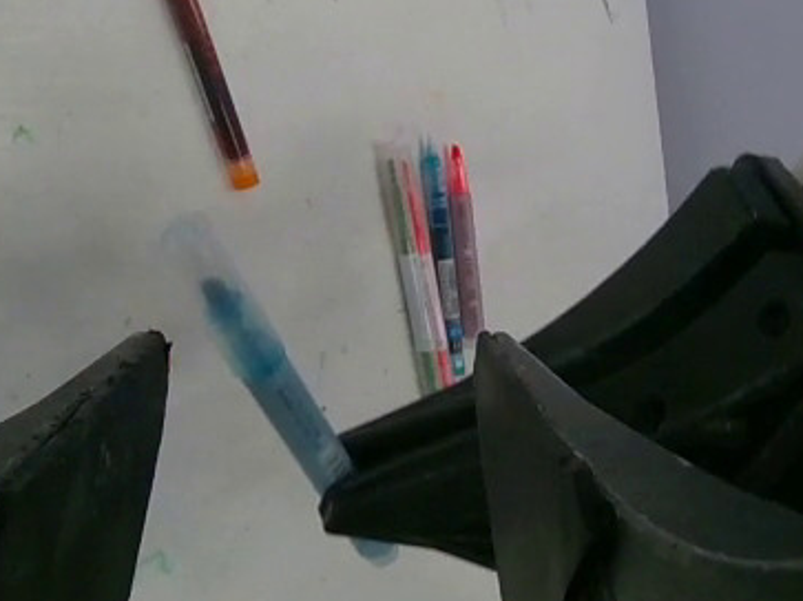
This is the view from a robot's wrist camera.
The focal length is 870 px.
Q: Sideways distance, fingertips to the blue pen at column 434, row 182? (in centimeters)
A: Right 4.0 centimeters
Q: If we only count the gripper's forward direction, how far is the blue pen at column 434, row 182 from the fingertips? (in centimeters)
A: 20.9 centimeters
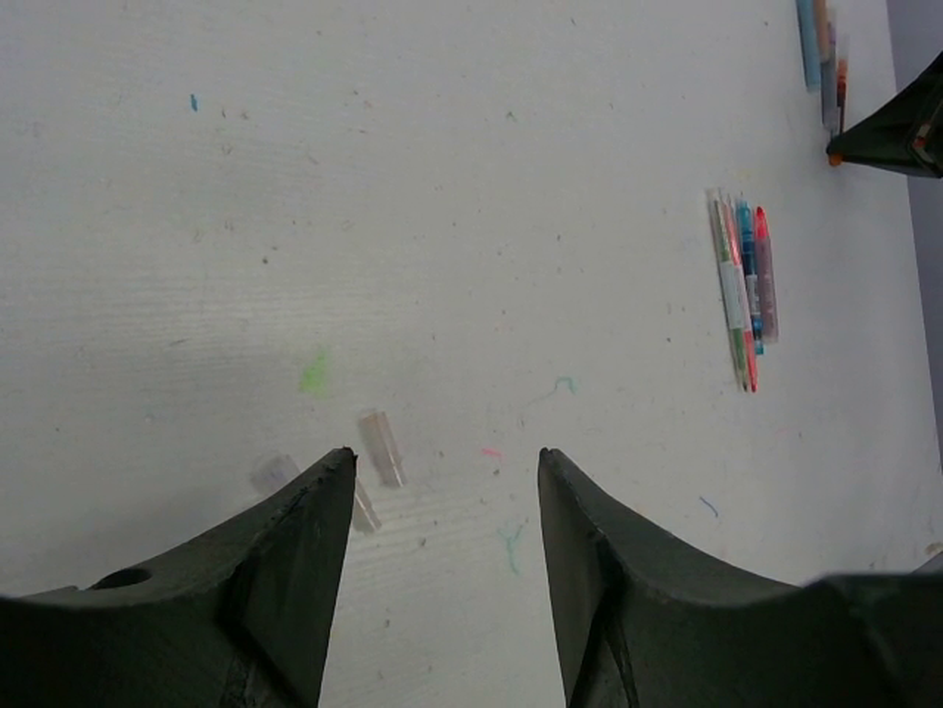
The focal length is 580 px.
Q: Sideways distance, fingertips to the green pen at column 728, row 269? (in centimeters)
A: Right 18.6 centimeters
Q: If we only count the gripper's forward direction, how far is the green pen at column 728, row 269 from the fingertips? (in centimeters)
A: 23.6 centimeters
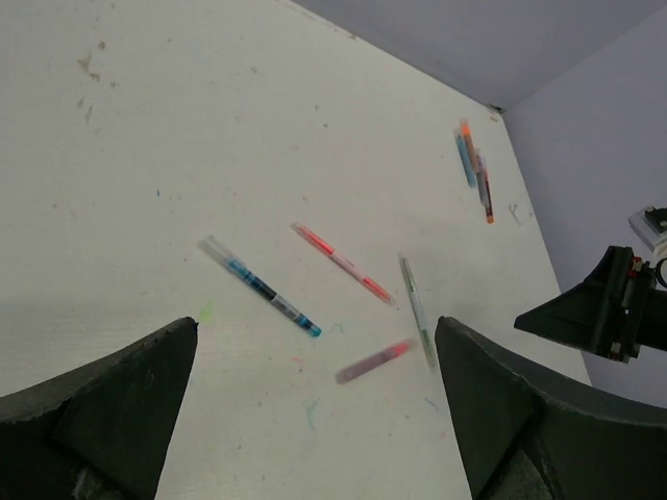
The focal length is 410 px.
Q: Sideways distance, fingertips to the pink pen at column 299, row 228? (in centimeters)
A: Left 3.4 centimeters
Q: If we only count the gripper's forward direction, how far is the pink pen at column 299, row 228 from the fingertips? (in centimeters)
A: 22.9 centimeters
